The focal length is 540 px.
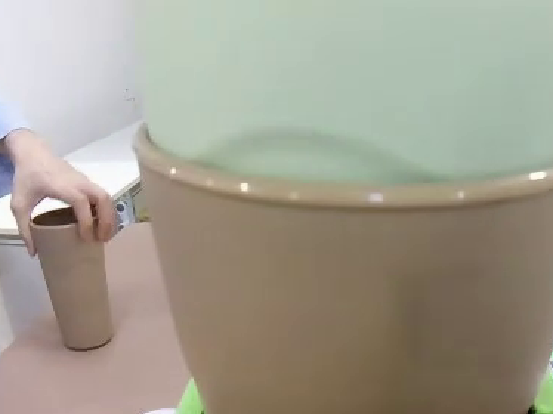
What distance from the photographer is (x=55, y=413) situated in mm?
501

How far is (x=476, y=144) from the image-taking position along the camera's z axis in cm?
6.2

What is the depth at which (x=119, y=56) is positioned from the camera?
10.711ft

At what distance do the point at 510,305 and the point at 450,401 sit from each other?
0.061 feet

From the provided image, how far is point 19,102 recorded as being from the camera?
2.180m

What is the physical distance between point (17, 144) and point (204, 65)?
0.589 meters

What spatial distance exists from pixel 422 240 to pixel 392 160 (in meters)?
0.010

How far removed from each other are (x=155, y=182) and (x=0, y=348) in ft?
7.764

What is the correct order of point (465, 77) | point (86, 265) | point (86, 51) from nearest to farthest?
point (465, 77), point (86, 265), point (86, 51)

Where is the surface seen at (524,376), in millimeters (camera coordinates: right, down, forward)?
(42, 29, 82)

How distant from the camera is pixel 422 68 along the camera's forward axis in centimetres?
5.9

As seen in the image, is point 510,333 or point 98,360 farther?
point 98,360

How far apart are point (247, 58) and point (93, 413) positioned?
0.531 meters

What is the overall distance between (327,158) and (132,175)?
1.489 meters

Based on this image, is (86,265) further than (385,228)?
Yes

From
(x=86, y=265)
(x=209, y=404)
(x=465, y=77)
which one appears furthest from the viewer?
(x=86, y=265)

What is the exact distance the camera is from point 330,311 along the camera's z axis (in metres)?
0.070

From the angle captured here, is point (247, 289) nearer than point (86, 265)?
Yes

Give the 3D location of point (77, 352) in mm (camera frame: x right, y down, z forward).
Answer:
(-246, 179, 615)

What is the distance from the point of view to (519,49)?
5.9cm

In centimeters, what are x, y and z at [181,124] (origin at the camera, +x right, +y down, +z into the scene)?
(-1.3, -1.1, 7.2)

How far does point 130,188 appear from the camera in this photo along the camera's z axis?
1.407m

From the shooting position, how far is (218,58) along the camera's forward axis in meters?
0.065
